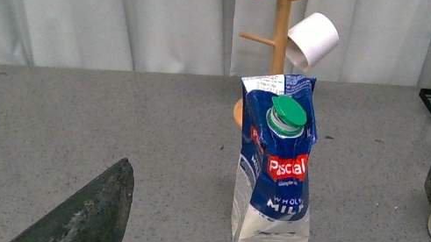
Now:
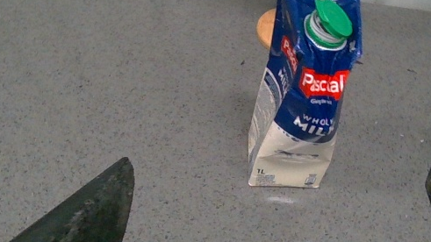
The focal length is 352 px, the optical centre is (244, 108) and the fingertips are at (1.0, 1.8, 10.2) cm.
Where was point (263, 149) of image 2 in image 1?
[244, 231]
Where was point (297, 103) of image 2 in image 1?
[267, 186]
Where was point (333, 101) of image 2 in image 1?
[298, 182]
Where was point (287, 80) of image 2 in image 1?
[258, 165]
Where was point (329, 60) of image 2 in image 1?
[291, 146]
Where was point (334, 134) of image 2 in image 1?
[305, 211]
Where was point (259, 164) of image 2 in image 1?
out of view
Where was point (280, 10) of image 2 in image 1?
[246, 106]
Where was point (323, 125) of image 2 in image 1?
[292, 205]
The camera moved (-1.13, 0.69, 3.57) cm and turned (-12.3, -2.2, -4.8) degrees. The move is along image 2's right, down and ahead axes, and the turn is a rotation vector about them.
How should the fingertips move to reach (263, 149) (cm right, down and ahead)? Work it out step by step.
Match in image 1: (244, 231)
Lens distortion: small, but the shift is too small to rely on once the turn is undone
Depth by eye ≈ 30.9 cm
Right of the camera = (x − centre x) × depth / focal length = (263 − 244) × 30.9 / 352 = 1.7 cm
Down from the camera = (y − centre y) × depth / focal length = (149 − 108) × 30.9 / 352 = 3.6 cm
From the fingertips = (right, down, depth) − fingertips = (1.7, 3.6, 30.9) − (1.0, 1.8, 10.2) = (0.7, 1.8, 20.7) cm
Between the fingers? no
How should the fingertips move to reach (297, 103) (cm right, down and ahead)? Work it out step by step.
Match in image 1: (267, 186)
Lens distortion: small
With the camera's turn undone = (267, 186) rotated by (12.3, 2.2, 4.8) degrees = (277, 112)
Parallax in x = 277 − 297 = -20 px
Pixels from centre = 277 − 244 = 33 px
Depth = (focal length × move right − pixels from centre × move ahead) / parallax = (352 × (-1.13) − 33 × 3.57) / (-20) = (-397.76 − 117.81) / (-20) = -515.57 / (-20) = 25.8 cm
Right of the camera = (x − centre x) × depth / focal length = (297 − 244) × 25.8 / 352 = 3.9 cm
Down from the camera = (y − centre y) × depth / focal length = (103 − 108) × 25.8 / 352 = -0.4 cm
From the fingertips = (right, down, depth) − fingertips = (3.9, -0.4, 25.8) − (1.0, 1.8, 10.2) = (2.9, -2.2, 15.6) cm
Between the fingers? no
